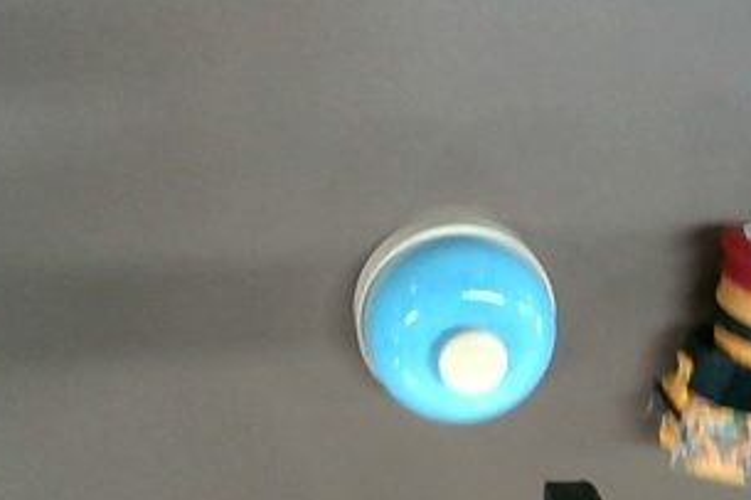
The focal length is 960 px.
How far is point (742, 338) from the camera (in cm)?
29.4
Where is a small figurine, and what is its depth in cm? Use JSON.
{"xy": [744, 360], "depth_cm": 29.6}
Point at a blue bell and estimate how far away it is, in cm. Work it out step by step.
Location: (456, 318)
Edge pixels: (441, 219), (470, 421)
Span in pixels = sqrt((470 - 441)**2 + (421 - 219)**2) = 204 px
Physical span ~ 6.2 cm
Distance from the camera = focal length * physical span / span in pixels = 960 * 6.2 / 204 = 29.2 cm
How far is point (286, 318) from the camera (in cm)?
31.6
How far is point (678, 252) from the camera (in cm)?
31.4
